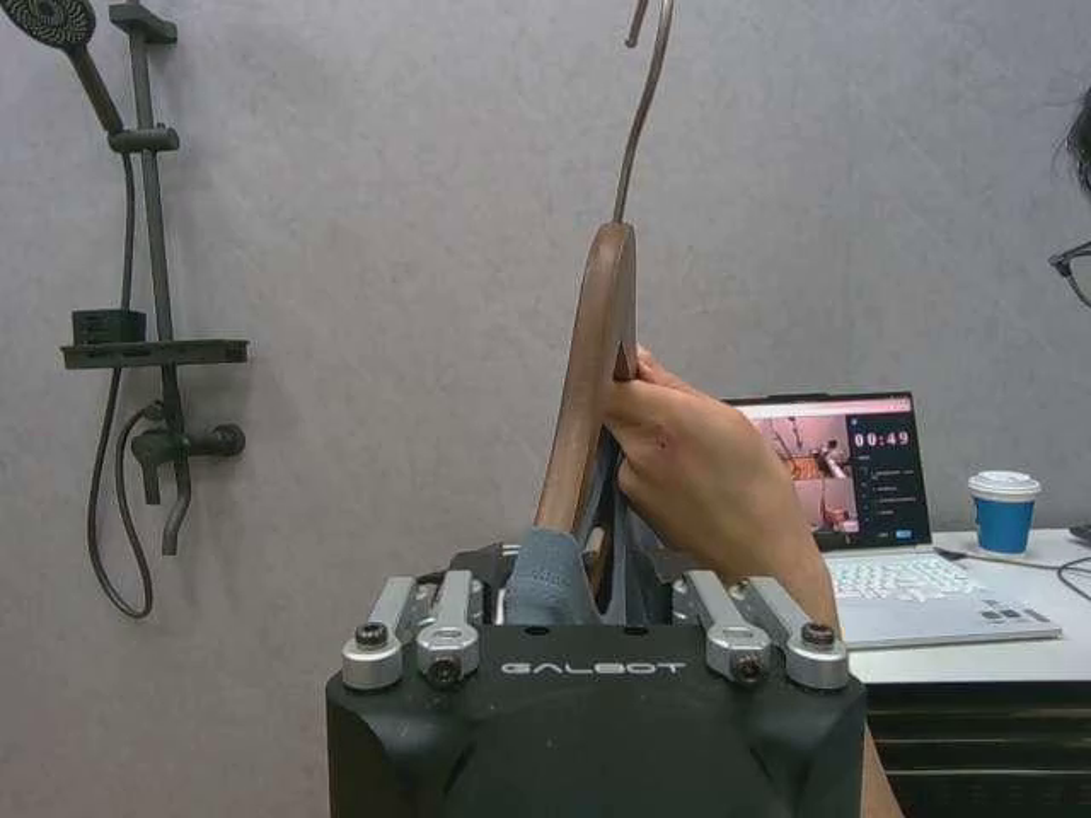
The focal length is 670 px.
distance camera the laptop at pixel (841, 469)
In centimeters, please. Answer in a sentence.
The estimated depth of the laptop at pixel (841, 469) from the camera is 98.2 centimeters.
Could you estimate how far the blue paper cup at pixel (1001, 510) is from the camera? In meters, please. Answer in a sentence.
From the lens, the blue paper cup at pixel (1001, 510) is about 0.976 meters away.
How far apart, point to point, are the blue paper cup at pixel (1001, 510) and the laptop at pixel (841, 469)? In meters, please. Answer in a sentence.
The estimated distance from the laptop at pixel (841, 469) to the blue paper cup at pixel (1001, 510) is 0.243 meters.
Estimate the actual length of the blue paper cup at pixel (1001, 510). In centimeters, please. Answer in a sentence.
The longest visible dimension of the blue paper cup at pixel (1001, 510) is 12.4 centimeters.
